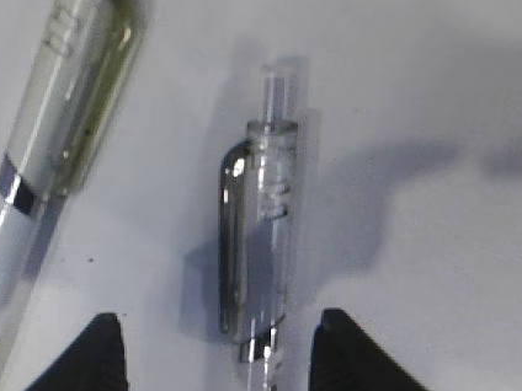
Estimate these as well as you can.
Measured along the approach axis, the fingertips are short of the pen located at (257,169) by 15 mm.
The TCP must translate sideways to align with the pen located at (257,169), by 9 mm to the right.
